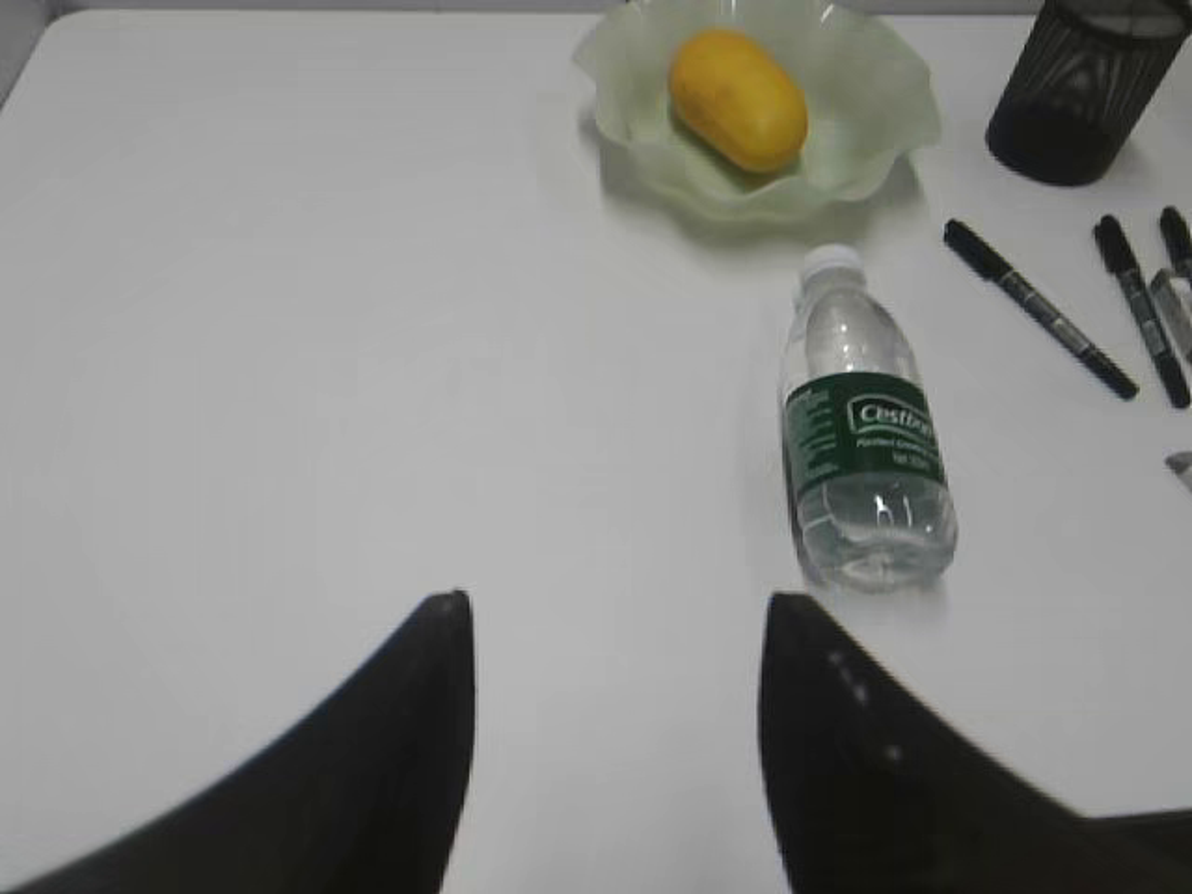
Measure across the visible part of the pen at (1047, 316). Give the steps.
Real size ≈ 13.5 cm
Edges: (947, 227), (1133, 393)
Size in the image = sqrt((1133 - 947)^2 + (393 - 227)^2) = 249 px
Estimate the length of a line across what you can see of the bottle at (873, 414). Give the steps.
Real size ≈ 5.9 cm
Edges: (785, 435), (925, 402)
Size in the image = sqrt((925 - 785)^2 + (435 - 402)^2) = 144 px
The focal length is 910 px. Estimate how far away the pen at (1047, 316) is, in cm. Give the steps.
Depth = focal length * real size / size in the image = 910 * 13.5 / 249 = 49.3 cm
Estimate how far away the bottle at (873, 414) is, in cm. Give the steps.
Depth = focal length * real size / size in the image = 910 * 5.9 / 144 = 37.3 cm
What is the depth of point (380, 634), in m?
0.358
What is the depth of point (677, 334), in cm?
46.7
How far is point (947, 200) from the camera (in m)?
0.551
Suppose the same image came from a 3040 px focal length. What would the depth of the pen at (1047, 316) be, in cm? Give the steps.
Depth = focal length * real size / size in the image = 3040 * 13.5 / 249 = 164.8 cm
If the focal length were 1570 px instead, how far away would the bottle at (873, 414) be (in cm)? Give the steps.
Depth = focal length * real size / size in the image = 1570 * 5.9 / 144 = 64.3 cm
